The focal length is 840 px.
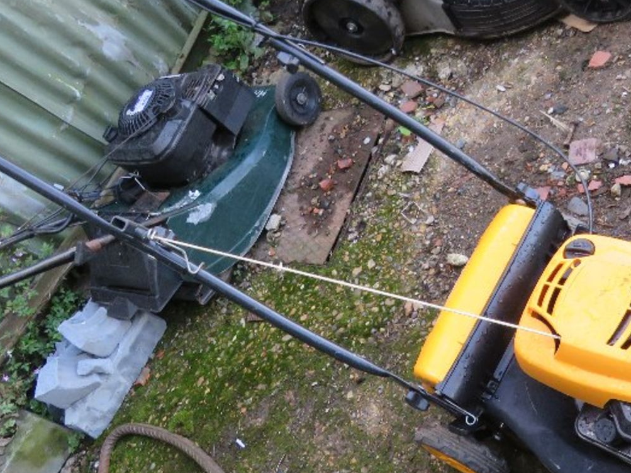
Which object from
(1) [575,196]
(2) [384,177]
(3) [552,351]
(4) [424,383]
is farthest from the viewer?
(2) [384,177]

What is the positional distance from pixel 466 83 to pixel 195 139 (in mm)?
1190

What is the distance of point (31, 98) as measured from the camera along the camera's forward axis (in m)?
3.80

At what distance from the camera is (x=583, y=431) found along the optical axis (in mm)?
1866

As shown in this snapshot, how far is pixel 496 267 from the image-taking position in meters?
2.28

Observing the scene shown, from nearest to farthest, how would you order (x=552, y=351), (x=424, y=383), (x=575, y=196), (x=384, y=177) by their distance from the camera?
1. (x=552, y=351)
2. (x=424, y=383)
3. (x=575, y=196)
4. (x=384, y=177)

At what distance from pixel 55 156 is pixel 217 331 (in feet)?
3.70

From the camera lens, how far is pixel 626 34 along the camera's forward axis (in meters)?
3.28

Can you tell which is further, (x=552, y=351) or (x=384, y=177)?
(x=384, y=177)

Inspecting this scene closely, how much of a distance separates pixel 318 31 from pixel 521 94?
109 cm

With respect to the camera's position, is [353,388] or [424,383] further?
[353,388]

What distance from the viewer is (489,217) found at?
125 inches

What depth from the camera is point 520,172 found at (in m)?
3.20

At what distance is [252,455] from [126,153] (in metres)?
1.32

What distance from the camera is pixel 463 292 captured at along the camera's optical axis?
228cm

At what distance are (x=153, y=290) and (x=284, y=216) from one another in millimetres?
647

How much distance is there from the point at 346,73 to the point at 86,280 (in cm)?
154

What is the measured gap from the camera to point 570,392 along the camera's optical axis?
1893 mm

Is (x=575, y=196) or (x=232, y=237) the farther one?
(x=232, y=237)

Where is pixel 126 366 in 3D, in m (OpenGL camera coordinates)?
(-0.78, -0.54, -3.64)

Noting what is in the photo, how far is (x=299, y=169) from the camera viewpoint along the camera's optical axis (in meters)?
3.80

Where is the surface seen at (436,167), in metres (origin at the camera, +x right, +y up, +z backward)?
(0.51, 0.29, -3.46)

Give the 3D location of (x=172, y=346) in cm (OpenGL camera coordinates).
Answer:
(-60, -47, -369)
